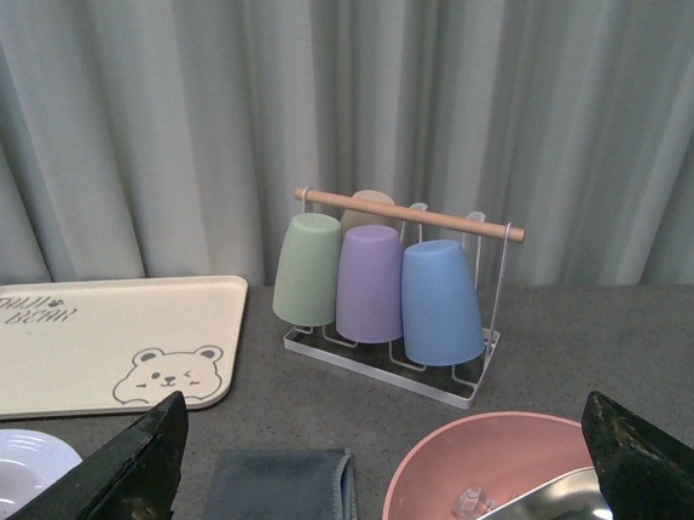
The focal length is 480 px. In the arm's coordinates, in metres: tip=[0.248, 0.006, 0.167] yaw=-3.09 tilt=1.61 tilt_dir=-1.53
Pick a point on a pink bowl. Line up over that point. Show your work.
Pink bowl: pixel (433, 464)
Where the gripper would land: below the image
Offset right in the image ≈ 0.056 m
Offset up in the image ≈ 0.166 m
Image right, in the arm's axes = (cos(yaw), sin(yaw)) = (cos(-3.09), sin(-3.09)) = (-0.999, -0.052)
Image up, in the arm's axes = (-sin(yaw), cos(yaw)) = (0.052, -0.999)
Move = offset right * image right + offset up * image up = 0.056 * (-0.999, -0.052) + 0.166 * (0.052, -0.999) = (-0.047, -0.169) m
Target = tip + move = (0.248, 0.006) + (-0.047, -0.169) = (0.201, -0.163) m
Length of the move = sqrt((-0.047)^2 + (-0.169)^2) = 0.175 m
Lined up already (within 0.02 m)? 0.175 >= 0.02, so no
